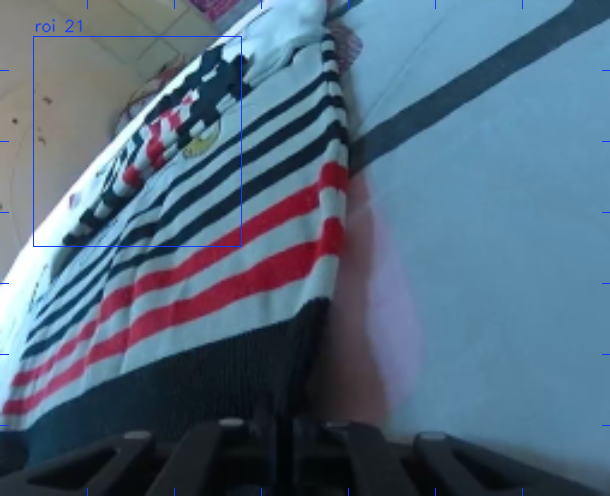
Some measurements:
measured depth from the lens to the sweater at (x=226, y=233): 0.261 m
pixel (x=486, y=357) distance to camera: 0.124 m
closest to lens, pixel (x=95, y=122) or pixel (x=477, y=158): pixel (x=477, y=158)
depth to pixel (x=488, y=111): 0.183 m
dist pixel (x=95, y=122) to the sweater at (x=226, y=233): 2.157 m
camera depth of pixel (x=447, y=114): 0.201 m
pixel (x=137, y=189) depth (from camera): 0.439 m
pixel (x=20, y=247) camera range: 1.362 m
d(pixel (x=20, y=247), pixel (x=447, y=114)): 1.602 m
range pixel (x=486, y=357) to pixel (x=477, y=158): 0.088 m
